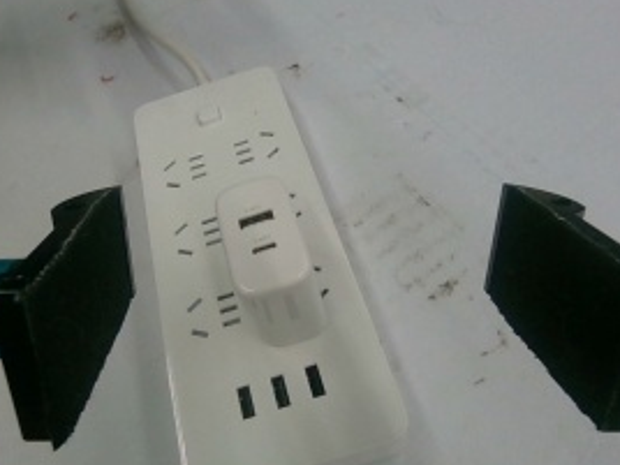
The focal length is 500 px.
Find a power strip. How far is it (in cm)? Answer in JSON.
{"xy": [285, 394], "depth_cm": 19.2}
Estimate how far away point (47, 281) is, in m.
0.08
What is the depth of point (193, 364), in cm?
20.5
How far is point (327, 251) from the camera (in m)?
0.22
